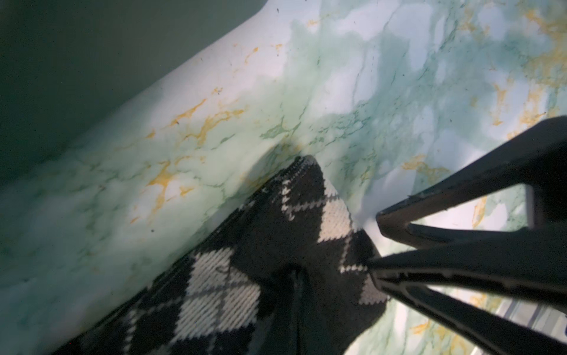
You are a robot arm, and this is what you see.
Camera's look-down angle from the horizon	76°
